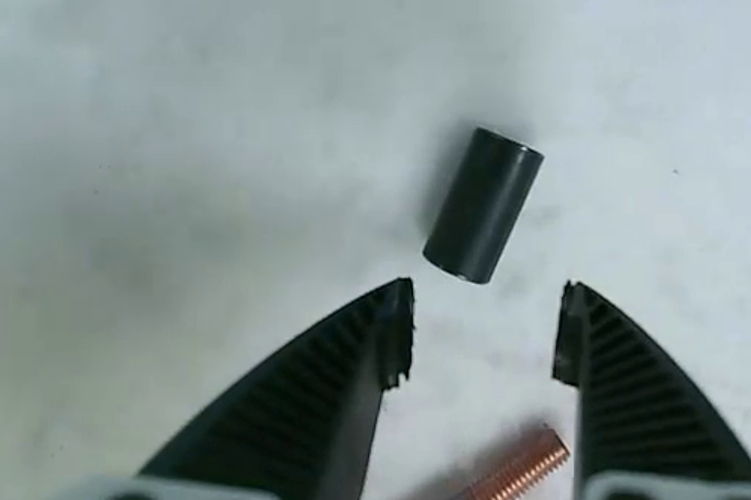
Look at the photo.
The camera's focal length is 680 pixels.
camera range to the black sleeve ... 149 mm
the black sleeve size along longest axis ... 33 mm
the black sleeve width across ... 17 mm
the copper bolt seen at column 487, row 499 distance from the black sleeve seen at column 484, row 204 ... 76 mm
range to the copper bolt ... 169 mm
